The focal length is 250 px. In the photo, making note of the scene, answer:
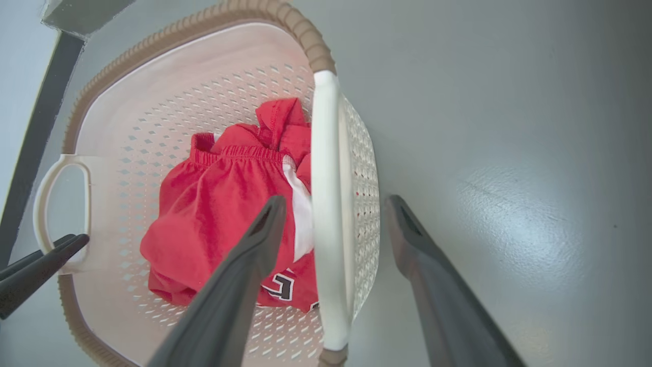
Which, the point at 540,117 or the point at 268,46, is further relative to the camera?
the point at 540,117

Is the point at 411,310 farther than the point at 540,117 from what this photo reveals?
Yes

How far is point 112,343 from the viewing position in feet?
0.586

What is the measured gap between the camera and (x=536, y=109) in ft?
0.588

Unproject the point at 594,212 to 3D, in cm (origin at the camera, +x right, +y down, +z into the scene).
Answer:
(17.9, 2.2, 16.1)

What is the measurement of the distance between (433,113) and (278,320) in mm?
216

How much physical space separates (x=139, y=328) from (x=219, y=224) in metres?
0.116

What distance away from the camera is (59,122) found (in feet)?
2.003

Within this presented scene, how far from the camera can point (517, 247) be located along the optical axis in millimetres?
180

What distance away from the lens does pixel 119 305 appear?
0.221 meters

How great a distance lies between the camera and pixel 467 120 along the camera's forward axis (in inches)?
7.85

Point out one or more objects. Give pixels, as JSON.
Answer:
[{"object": "dark slanted post", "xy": [43, 117]}]

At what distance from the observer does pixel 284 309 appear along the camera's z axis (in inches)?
8.70

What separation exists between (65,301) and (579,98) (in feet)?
1.433

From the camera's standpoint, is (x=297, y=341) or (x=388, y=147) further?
(x=388, y=147)

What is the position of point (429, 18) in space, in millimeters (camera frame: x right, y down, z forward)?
(89, -144, 218)

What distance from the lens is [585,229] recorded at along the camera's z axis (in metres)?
0.163

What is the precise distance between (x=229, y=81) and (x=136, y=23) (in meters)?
0.447
